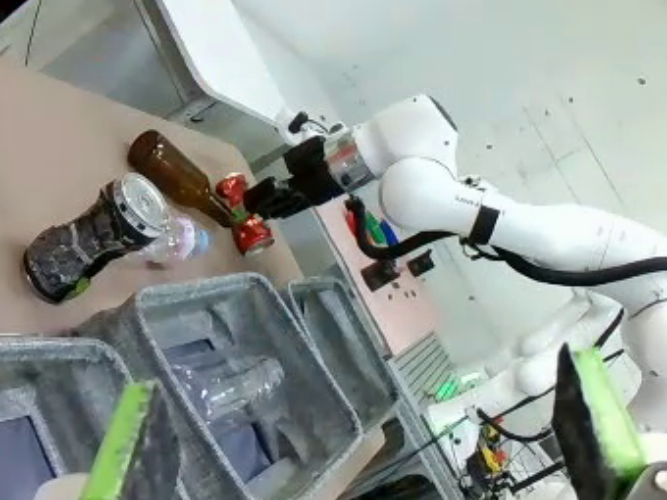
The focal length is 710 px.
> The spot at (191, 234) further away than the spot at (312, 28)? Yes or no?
No
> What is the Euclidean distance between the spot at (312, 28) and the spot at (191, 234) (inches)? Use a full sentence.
From the spot at (312, 28) to the spot at (191, 234) it is 96.3 inches.
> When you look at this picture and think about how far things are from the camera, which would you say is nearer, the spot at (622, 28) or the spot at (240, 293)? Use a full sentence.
Of the spot at (622, 28) and the spot at (240, 293), the shallower in depth is the spot at (240, 293).
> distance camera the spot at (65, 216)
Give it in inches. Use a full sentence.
The z-distance from the camera to the spot at (65, 216) is 26.4 inches.
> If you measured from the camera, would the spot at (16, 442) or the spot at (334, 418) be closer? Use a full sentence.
Of the spot at (16, 442) and the spot at (334, 418), the shallower in depth is the spot at (16, 442).
